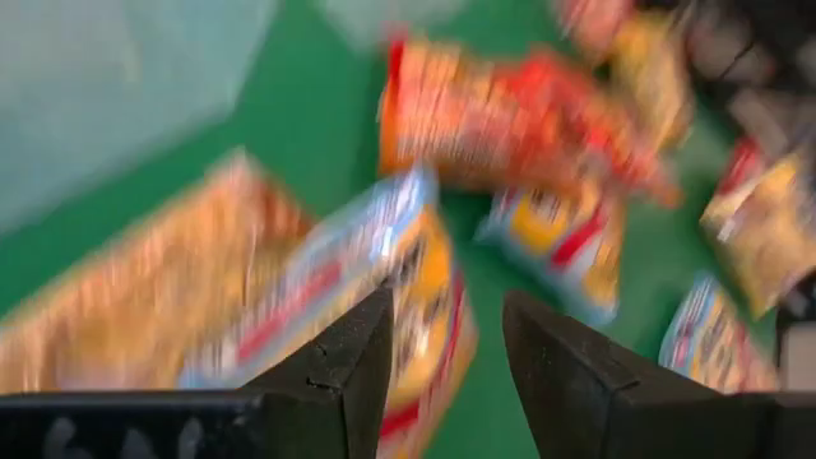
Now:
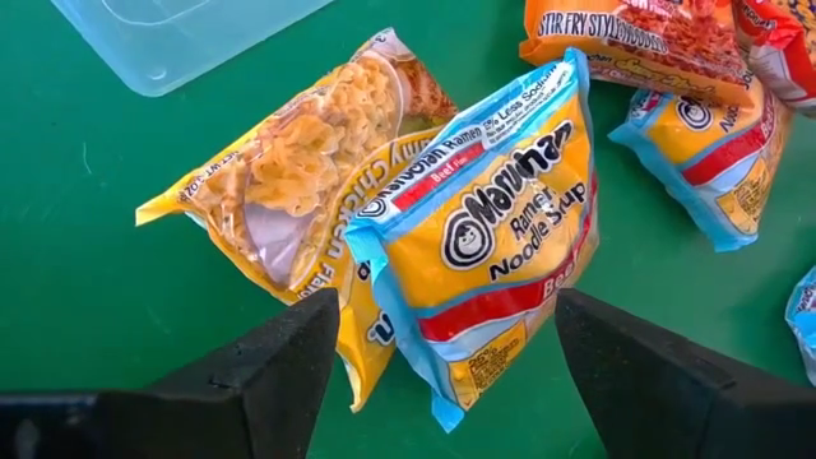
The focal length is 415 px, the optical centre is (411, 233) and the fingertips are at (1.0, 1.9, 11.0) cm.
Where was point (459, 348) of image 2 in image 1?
out of view
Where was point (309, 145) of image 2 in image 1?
[142, 305]
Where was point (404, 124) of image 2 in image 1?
[257, 258]
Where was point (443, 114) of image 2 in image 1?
[299, 234]
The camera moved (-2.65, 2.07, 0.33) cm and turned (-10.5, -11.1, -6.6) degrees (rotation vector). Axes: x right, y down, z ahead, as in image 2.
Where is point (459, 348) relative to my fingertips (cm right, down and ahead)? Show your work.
Same point in image 1: out of view, so can't triangulate
Depth by eye ≈ 14.2 cm
Right of the camera = (x - centre x) * depth / focal length = (459 - 411) * 14.2 / 415 = 1.6 cm
Down from the camera = (y - centre y) * depth / focal length = (348 - 233) * 14.2 / 415 = 3.9 cm
Offset = (right, down, depth) - fingertips = (1.6, 3.9, 14.2) - (1.0, 1.9, 11.0) = (0.6, 2.0, 3.2) cm
Between the fingers? no
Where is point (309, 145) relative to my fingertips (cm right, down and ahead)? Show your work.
Same point in image 1: (142, 305)
Lens distortion: small
Corrected for the turn = (142, 305) rotated by (10.5, 11.1, 6.6) degrees = (245, 201)
Disparity in x = 245 - 309 = -64 px
Pixels from centre = 245 - 411 = -166 px
Depth = (focal length * move right - pixels from centre * move ahead) / disparity = (415 * (-2.65) - (-166) * 0.33) / (-64) = (-1099.75 - (-54.78)) / (-64) = -1044.97 / (-64) = 16.3 cm
Right of the camera = (x - centre x) * depth / focal length = (309 - 411) * 16.3 / 415 = -4.0 cm
Down from the camera = (y - centre y) * depth / focal length = (145 - 233) * 16.3 / 415 = -3.5 cm
Offset = (right, down, depth) - fingertips = (-4.0, -3.5, 16.3) - (1.0, 1.9, 11.0) = (-5.0, -5.4, 5.3) cm
Between the fingers? no
